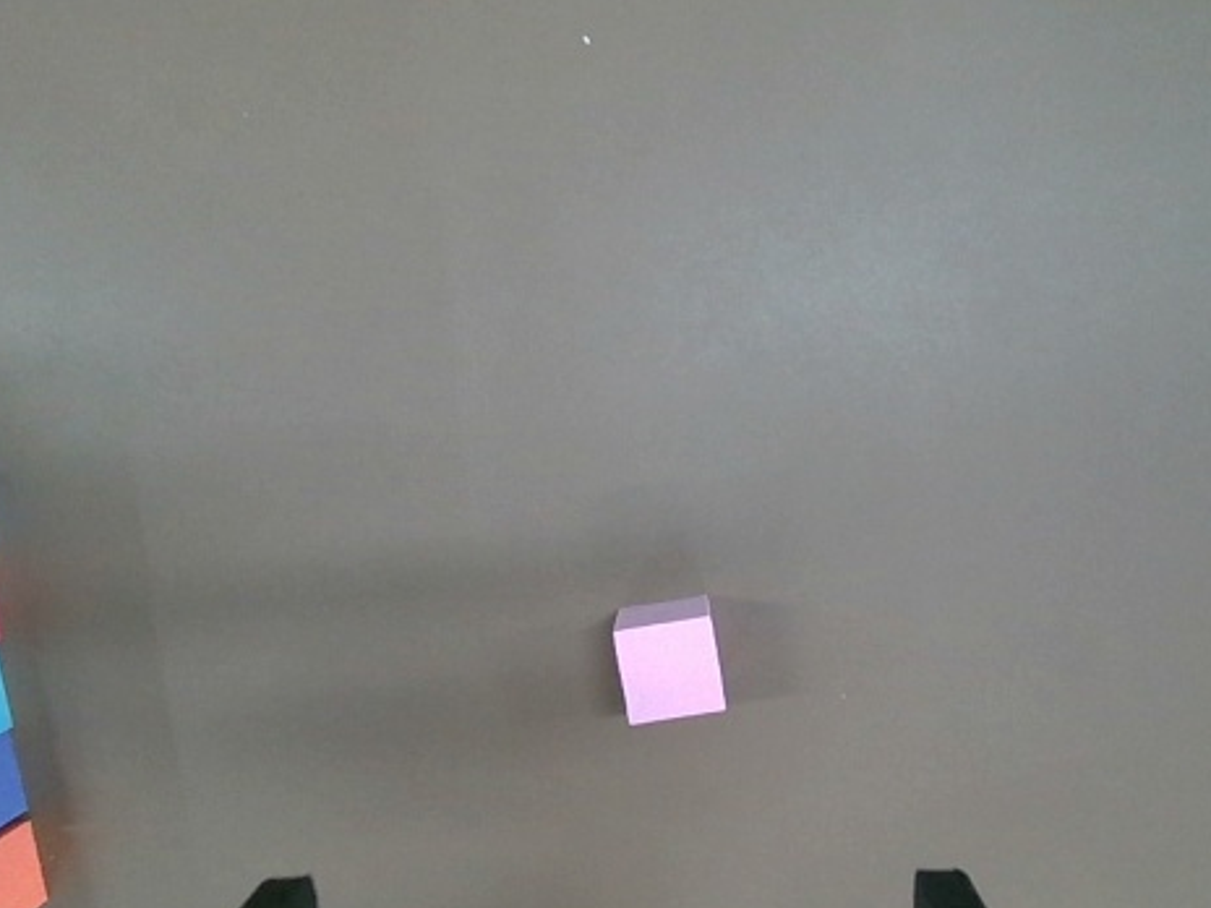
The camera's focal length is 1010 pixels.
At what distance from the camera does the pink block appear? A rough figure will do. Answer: 611 millimeters
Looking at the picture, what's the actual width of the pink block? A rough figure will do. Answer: 63 millimeters
